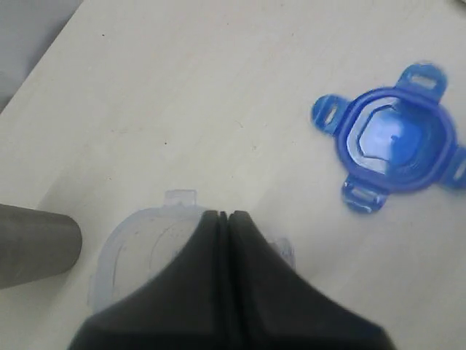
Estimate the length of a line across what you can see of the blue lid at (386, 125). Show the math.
True size ≈ 9.2 cm
Edges: (376, 89), (404, 191)
Size in the image = √((404 - 376)² + (191 - 89)²) = 106 px
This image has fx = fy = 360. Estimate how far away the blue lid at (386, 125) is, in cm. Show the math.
Depth = focal length · true size / size in the image = 360 · 9.2 / 106 = 31.2 cm
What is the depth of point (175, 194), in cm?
36.4
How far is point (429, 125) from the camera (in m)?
0.30
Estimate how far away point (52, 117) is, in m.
0.44
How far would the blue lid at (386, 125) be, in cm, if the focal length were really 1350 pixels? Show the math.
Depth = focal length · true size / size in the image = 1350 · 9.2 / 106 = 117.2 cm
